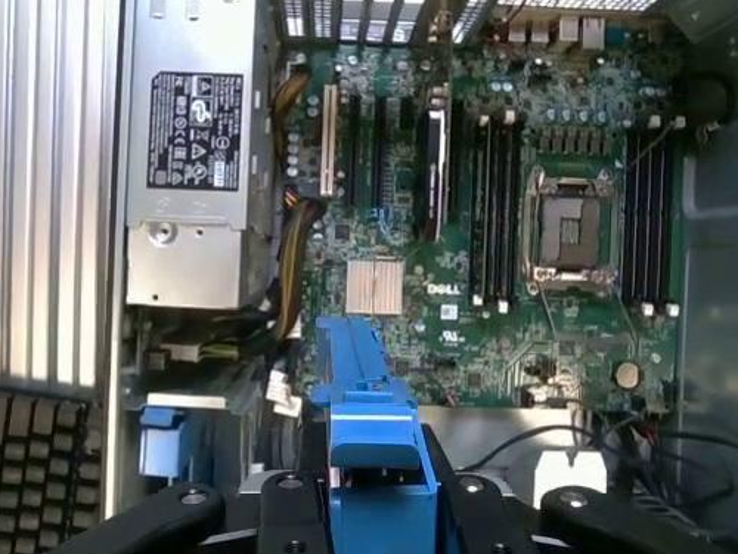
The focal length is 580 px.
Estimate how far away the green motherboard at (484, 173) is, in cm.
46.8
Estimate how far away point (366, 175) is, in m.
0.466
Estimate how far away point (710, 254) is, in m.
0.434
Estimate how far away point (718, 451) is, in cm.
41.4
